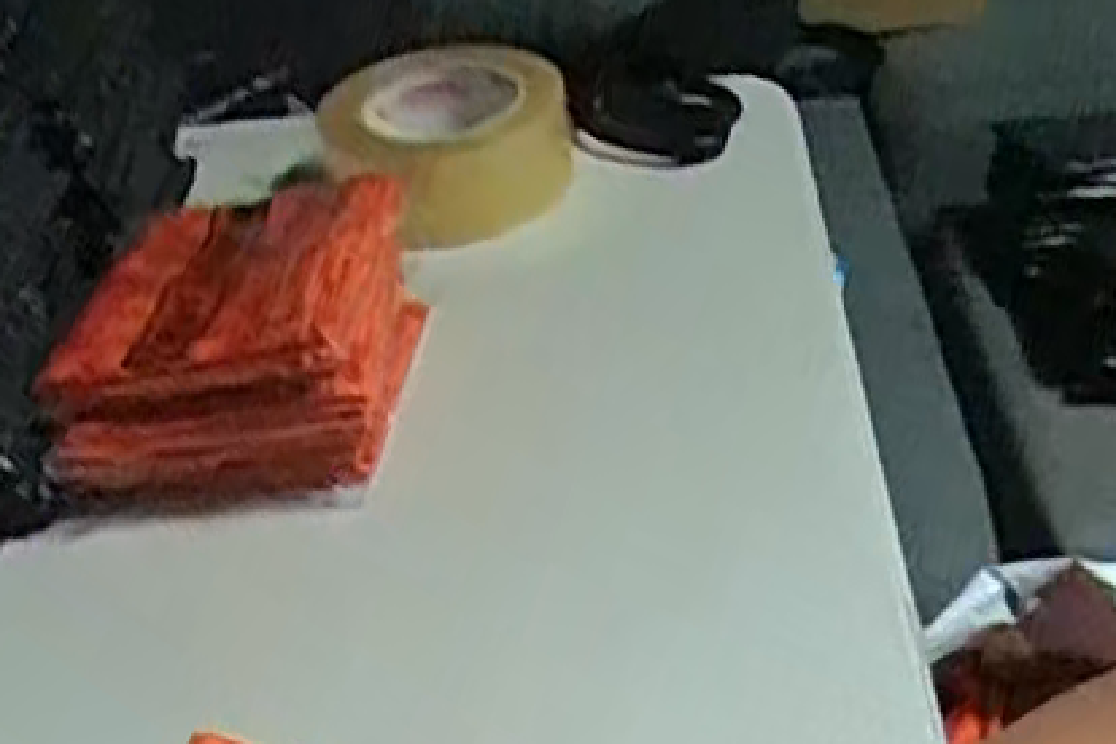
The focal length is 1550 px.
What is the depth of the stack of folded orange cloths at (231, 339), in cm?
63.0
